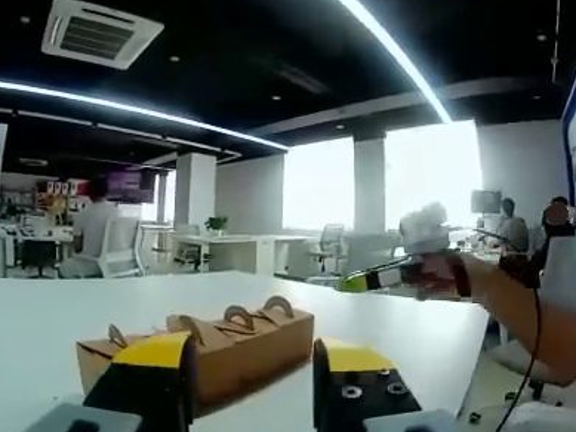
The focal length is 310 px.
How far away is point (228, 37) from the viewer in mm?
2619

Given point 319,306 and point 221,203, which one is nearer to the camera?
point 319,306

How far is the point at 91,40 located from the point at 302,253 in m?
3.97

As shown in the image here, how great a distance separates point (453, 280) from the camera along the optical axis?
1.344ft

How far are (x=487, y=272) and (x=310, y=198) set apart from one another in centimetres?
522.2

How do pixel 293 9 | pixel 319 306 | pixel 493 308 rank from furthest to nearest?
1. pixel 293 9
2. pixel 319 306
3. pixel 493 308

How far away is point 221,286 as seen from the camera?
113.2 centimetres

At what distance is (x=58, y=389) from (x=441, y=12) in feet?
10.52

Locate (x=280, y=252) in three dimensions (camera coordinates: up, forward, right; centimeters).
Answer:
(-54.5, 466.6, -10.5)

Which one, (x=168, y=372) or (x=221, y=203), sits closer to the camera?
(x=168, y=372)

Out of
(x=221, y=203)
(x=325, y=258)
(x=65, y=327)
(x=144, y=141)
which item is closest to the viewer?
(x=65, y=327)

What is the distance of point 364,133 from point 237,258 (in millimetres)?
2898

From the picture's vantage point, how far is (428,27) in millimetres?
2339

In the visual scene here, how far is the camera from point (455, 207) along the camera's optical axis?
4123 mm

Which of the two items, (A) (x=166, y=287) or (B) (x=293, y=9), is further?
(B) (x=293, y=9)

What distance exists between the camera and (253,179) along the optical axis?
19.594ft

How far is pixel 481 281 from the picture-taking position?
0.39 meters

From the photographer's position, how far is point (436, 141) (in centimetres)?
433.5

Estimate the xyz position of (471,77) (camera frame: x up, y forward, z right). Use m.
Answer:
(1.661, 3.156, 2.381)

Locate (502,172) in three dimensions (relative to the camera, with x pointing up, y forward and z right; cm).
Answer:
(55.8, 369.6, 313.1)

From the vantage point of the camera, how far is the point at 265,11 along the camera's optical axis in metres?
2.26

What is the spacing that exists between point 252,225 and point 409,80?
12.436 feet

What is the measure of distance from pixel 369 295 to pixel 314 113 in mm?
4168
